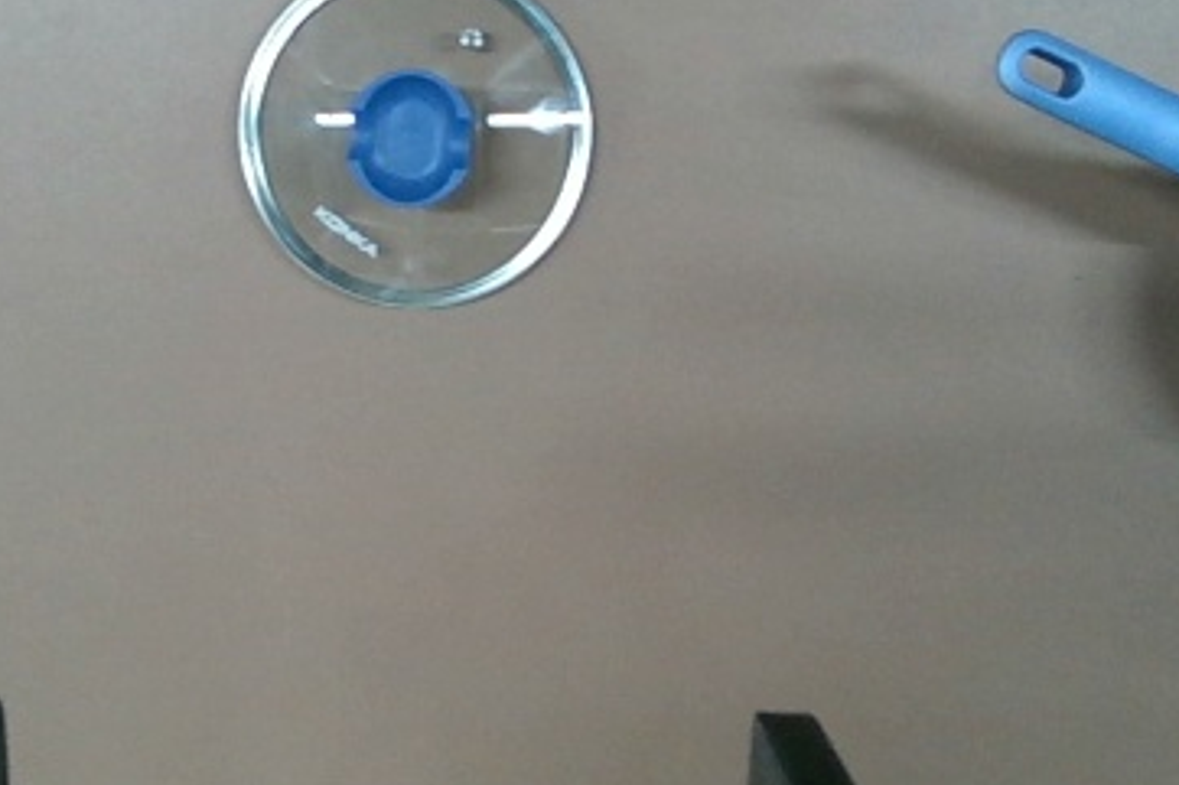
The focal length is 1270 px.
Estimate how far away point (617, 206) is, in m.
0.633
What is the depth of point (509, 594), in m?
0.663
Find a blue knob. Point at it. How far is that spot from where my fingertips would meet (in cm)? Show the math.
Where the fingertips would meet: at (380, 784), depth ≈ 16.4 cm
Blue knob: at (408, 148), depth ≈ 57.4 cm
Ahead = object depth - fingertip depth = 57.4 - 16.4 = 41.0 cm
Right of the fingertips ≈ -1.3 cm
Down from the fingertips ≈ -13.4 cm
Straight-line distance = √(ahead² + right² + down²) = √(41.0² + (-1.3)² + (-13.4)²) = 43.2 cm
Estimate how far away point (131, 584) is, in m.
0.663
